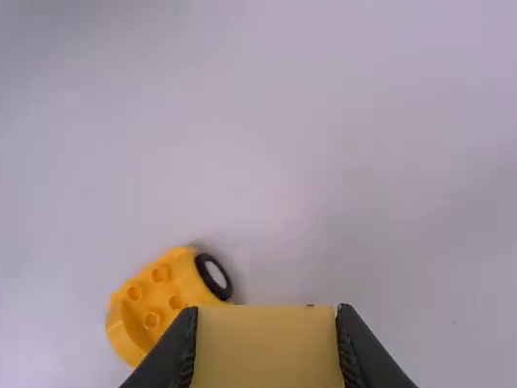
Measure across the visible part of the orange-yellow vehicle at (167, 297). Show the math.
Actual size: about 6.2 cm
Endpoints: (109, 337), (219, 263)
Size in the image = sqrt((219 - 109)^2 + (337 - 263)^2) = 133 px
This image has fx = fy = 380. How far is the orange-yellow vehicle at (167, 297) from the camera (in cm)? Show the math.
Distance from the camera = focal length * actual size / size in the image = 380 * 6.2 / 133 = 17.7 cm
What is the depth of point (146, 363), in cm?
6.6
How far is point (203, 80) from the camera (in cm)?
20.9
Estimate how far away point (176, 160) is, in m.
0.209
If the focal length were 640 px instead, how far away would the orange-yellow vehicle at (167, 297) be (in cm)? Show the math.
Distance from the camera = focal length * actual size / size in the image = 640 * 6.2 / 133 = 29.8 cm
